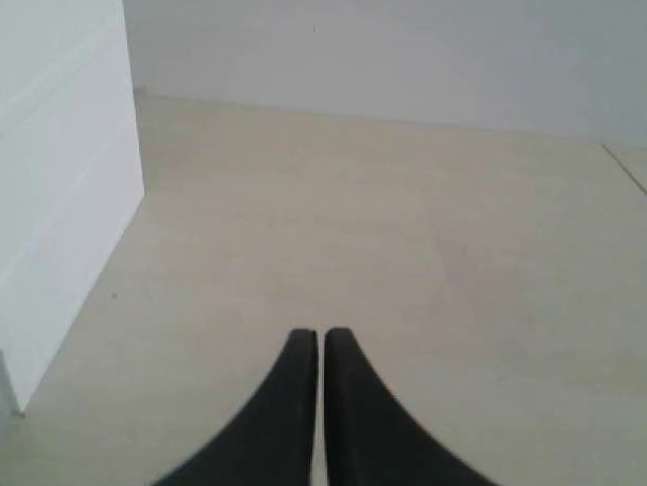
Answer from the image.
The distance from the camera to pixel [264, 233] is 432mm.
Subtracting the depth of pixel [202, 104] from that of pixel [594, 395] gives -316mm.
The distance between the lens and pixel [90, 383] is 302mm.
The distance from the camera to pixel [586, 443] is 296mm.
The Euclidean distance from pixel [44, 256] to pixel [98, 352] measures 66mm.
